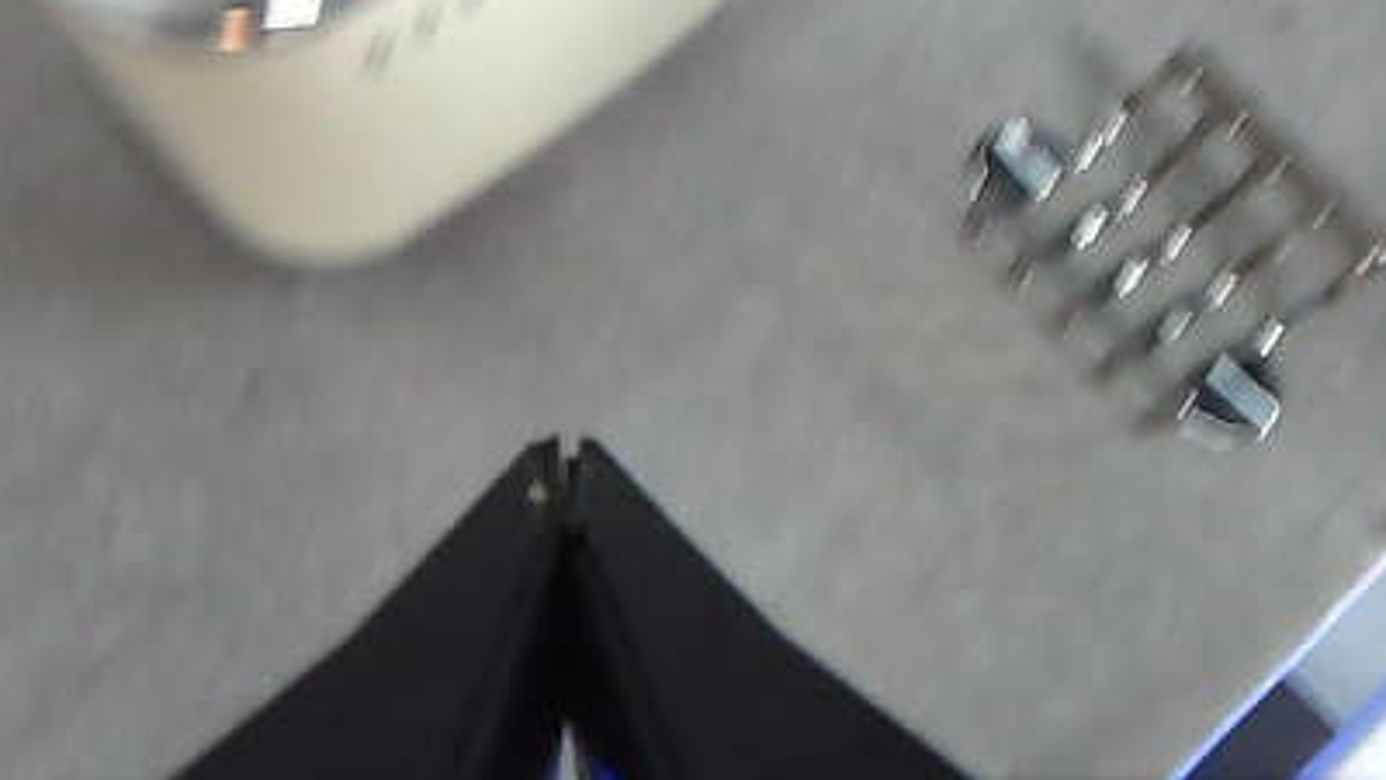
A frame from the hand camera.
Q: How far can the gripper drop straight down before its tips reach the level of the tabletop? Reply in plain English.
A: The drop is 0.341 m.
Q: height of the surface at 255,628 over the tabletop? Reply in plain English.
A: It's 0.000 m up.
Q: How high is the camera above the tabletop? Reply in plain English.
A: The camera is at 0.467 m.
